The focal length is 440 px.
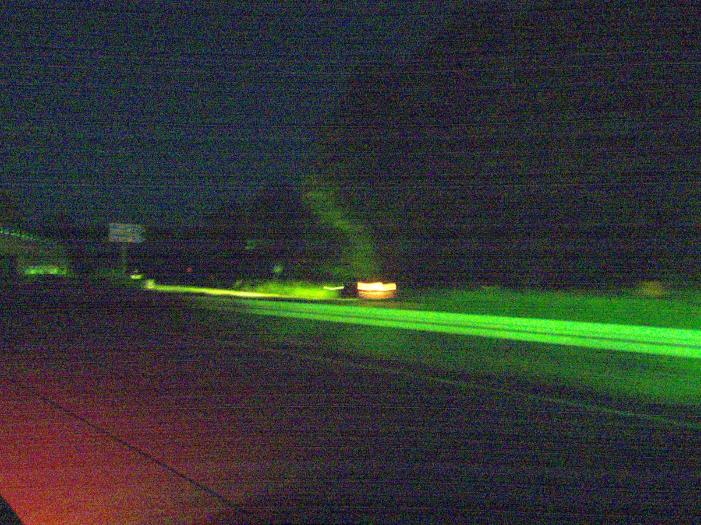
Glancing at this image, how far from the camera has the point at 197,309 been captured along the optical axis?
452 inches

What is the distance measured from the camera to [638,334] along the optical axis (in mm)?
5467

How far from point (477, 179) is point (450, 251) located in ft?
15.5

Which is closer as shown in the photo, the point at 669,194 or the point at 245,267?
the point at 669,194

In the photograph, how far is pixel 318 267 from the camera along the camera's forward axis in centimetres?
4212

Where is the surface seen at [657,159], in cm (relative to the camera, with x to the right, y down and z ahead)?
(1424, -469, 2143)

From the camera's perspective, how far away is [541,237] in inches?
982

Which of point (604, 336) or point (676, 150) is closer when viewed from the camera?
point (604, 336)

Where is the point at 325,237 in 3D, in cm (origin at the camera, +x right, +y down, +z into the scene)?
(-245, -238, 4258)

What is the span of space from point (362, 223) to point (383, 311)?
27.2 metres

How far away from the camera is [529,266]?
2534 cm

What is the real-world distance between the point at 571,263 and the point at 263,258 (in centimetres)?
4217

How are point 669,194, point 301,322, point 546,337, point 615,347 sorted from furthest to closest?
point 669,194
point 301,322
point 615,347
point 546,337

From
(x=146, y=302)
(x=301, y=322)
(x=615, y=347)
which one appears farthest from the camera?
(x=146, y=302)

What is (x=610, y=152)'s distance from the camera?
67.5ft

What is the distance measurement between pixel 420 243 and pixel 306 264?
1713 centimetres

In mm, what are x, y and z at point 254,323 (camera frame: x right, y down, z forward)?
(-2187, 1336, 9790)

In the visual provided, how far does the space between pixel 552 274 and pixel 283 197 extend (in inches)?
1956

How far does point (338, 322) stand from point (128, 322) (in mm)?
6640

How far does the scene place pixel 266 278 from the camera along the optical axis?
50405mm

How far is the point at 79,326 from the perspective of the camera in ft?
35.1

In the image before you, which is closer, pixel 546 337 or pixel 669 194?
pixel 546 337

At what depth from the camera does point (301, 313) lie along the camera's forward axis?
8.72 metres
